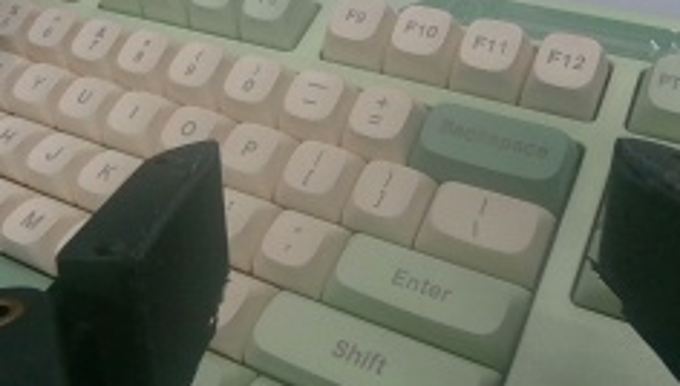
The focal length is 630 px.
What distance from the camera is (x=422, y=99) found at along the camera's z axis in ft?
0.521

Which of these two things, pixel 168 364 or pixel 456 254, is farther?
pixel 456 254

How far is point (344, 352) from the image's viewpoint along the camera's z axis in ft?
0.407

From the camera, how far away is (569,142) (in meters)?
0.136

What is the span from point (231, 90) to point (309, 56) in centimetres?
2.6

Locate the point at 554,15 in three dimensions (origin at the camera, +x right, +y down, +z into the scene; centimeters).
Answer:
(5.8, -4.8, 16.5)

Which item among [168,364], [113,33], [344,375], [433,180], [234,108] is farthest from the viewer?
[113,33]

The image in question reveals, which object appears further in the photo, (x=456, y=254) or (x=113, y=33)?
(x=113, y=33)

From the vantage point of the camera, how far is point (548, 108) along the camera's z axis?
148mm

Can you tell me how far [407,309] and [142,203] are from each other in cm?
6.4

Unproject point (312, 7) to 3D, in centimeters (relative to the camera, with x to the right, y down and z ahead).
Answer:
(-0.8, -5.5, 18.4)

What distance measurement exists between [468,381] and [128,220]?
0.235 ft

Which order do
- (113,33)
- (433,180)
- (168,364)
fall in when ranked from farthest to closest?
(113,33) > (433,180) > (168,364)

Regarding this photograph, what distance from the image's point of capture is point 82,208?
165 millimetres

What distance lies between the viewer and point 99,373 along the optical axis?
0.237 ft

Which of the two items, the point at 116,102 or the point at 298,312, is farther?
the point at 116,102

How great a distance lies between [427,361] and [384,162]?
0.157 feet

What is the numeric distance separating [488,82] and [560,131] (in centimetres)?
2.4

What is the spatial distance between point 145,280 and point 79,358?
0.012 meters

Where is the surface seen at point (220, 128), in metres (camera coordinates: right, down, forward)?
(-0.030, -0.017, 0.163)

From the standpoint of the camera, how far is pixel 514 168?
0.446ft

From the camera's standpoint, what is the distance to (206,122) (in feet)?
0.539

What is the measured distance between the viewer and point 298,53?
179mm
